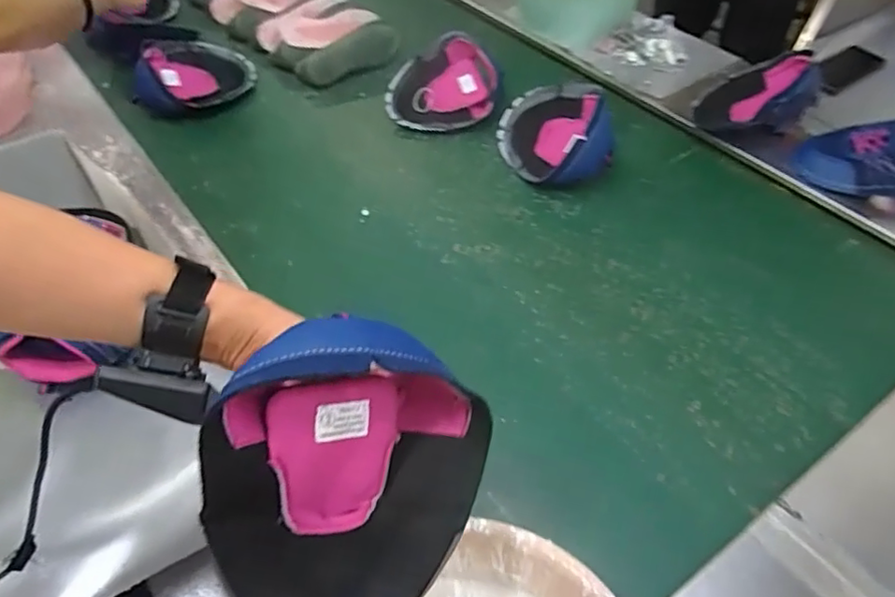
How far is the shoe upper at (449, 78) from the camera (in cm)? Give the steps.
Edges: (389, 83), (499, 83)
Real span ≈ 20.1 cm
Apparent span = 499 − 389 = 110 px
Focal length ≈ 600 px
Distance from the camera = focal length × real span ÷ apparent span = 600 × 20.1 ÷ 110 = 109.6 cm
